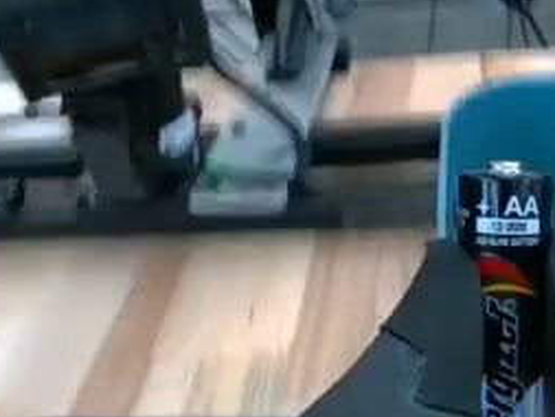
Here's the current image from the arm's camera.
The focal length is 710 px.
| depth to the upright AA battery at (507, 301) | 80 mm |
| depth to the spot at pixel (474, 306) | 79 mm |
| depth to the spot at pixel (224, 264) | 365 mm |
| depth to the spot at pixel (117, 209) | 387 mm |
| depth to the spot at pixel (95, 134) | 362 mm |
| depth to the spot at pixel (12, 260) | 404 mm |
